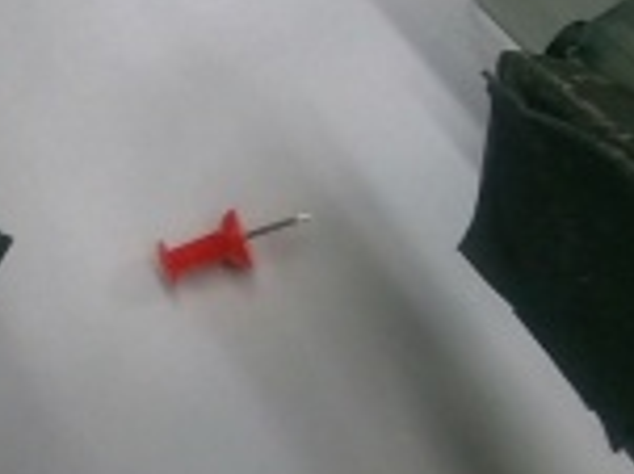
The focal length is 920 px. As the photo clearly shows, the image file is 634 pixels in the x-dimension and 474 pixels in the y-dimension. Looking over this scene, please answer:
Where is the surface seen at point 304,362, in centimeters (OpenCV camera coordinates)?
(-0.2, 1.7, 13.2)

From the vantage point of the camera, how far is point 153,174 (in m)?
0.142

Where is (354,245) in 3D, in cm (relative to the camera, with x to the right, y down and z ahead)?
(0.5, 0.1, 13.8)

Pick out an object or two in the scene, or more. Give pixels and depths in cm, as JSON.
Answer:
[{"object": "small red pushpin", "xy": [216, 253], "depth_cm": 13.4}]

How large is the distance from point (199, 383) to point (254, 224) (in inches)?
0.99

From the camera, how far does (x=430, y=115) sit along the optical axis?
5.71 inches

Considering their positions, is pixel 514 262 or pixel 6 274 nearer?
pixel 514 262

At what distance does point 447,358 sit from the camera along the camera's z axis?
0.435 ft

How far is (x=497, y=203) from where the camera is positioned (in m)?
0.097

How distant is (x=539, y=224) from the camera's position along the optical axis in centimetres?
9.2

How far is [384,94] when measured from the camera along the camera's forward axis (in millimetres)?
146

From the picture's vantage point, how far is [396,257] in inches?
5.41

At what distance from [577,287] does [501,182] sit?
0.53 inches

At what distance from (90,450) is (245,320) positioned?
0.094 ft

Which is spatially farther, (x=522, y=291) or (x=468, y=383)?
(x=468, y=383)

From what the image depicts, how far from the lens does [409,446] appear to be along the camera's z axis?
12.9 centimetres

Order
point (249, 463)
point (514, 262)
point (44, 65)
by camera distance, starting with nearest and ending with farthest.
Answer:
point (514, 262), point (249, 463), point (44, 65)
